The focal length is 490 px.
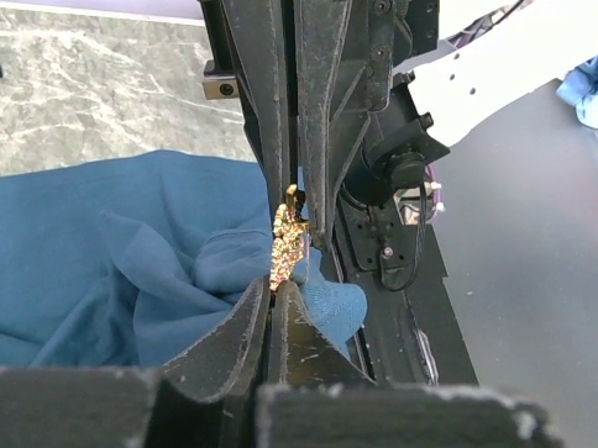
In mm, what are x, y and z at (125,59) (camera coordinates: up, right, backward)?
(183, -193, -539)

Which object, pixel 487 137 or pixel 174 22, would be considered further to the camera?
pixel 487 137

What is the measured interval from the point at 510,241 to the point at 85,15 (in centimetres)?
57.2

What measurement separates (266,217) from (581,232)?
44.8cm

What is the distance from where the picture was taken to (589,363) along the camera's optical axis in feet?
1.84

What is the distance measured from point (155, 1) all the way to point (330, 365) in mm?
627

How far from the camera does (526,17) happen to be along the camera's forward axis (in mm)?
370

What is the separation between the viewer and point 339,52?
0.476 ft

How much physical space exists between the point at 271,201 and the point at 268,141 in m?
0.02

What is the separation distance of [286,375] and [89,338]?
0.36 meters

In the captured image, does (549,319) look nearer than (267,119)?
No

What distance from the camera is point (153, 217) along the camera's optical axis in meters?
0.46

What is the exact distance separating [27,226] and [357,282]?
0.32 metres

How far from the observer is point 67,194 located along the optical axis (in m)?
0.45

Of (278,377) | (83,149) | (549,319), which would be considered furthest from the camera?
(549,319)

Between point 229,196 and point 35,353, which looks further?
point 229,196

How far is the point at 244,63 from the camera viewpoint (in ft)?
0.48

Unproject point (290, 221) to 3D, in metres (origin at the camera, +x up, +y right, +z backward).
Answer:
(0.001, -0.002, -0.144)

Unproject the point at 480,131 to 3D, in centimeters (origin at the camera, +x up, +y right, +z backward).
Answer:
(12.9, 25.3, -67.8)

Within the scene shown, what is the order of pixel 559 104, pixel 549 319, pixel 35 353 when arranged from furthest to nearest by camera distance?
pixel 559 104 → pixel 549 319 → pixel 35 353

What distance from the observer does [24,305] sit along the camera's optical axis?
0.39 metres

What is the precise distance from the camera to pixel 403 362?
1.583 ft

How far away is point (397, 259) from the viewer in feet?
1.71
